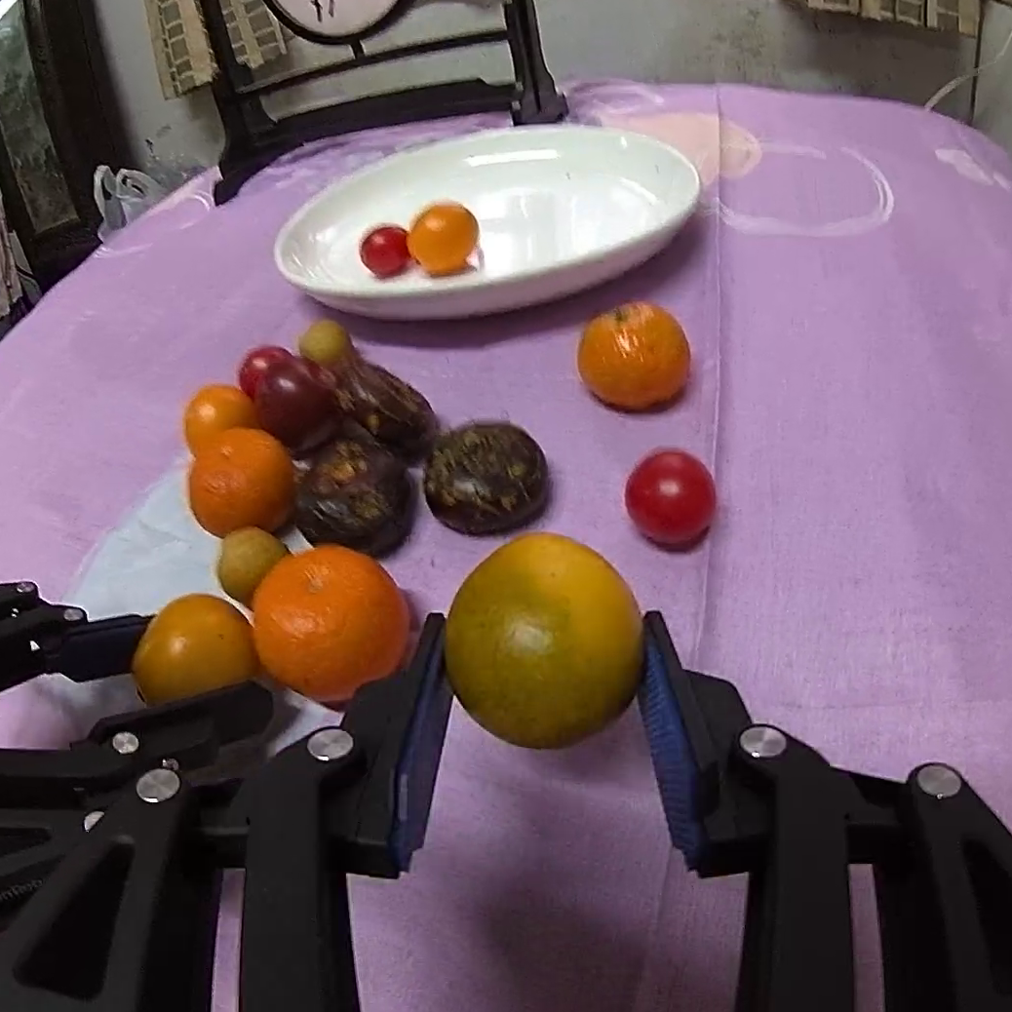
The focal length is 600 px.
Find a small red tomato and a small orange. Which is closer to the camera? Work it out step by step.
Small red tomato: at (673, 499), depth ≈ 17.4 cm
Small orange: at (331, 618), depth ≈ 14.5 cm
Comparison: 14.5 < 17.4
Closer to the camera: small orange
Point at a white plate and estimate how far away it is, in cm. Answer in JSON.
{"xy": [569, 205], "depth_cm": 35.7}
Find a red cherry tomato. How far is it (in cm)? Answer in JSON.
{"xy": [245, 376], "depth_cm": 24.8}
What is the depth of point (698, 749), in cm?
7.5
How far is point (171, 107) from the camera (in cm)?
111.3
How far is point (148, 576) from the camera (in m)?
0.203
